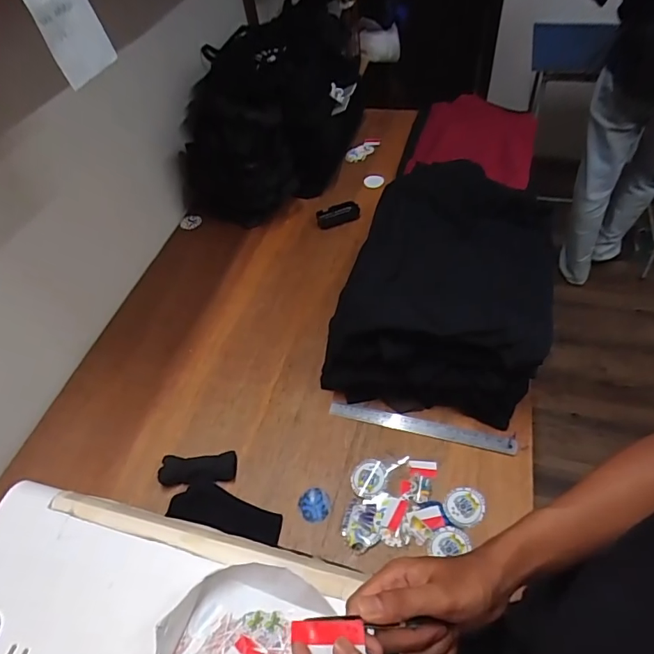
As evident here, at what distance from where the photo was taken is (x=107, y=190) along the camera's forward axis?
1041 millimetres

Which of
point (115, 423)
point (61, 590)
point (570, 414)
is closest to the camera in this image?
point (61, 590)

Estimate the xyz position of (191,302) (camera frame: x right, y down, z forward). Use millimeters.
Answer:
(-299, -53, 1013)

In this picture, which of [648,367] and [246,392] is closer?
[246,392]

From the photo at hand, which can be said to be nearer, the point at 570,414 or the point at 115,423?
the point at 115,423

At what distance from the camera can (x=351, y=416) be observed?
0.822m

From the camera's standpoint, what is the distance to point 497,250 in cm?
98.6

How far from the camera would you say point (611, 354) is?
1811 mm

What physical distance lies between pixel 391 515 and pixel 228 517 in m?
0.253

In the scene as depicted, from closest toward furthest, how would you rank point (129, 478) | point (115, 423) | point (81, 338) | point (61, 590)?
point (61, 590) → point (129, 478) → point (115, 423) → point (81, 338)

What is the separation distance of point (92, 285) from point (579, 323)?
1844mm

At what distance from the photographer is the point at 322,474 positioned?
0.768 meters

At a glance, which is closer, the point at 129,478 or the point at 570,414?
the point at 129,478

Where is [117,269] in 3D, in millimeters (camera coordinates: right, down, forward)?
(-497, -136, 1096)

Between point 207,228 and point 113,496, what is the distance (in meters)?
0.690

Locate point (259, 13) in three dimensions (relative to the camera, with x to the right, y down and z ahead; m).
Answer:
(-0.206, -0.961, 1.437)

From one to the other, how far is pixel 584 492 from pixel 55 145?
1071mm

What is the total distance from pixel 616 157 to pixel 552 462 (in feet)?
3.772

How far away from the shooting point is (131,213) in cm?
109.8

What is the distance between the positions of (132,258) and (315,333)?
50.3cm

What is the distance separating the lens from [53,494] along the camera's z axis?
600 millimetres

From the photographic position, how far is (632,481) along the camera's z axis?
1.300 ft

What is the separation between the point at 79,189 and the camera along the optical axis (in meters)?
0.996
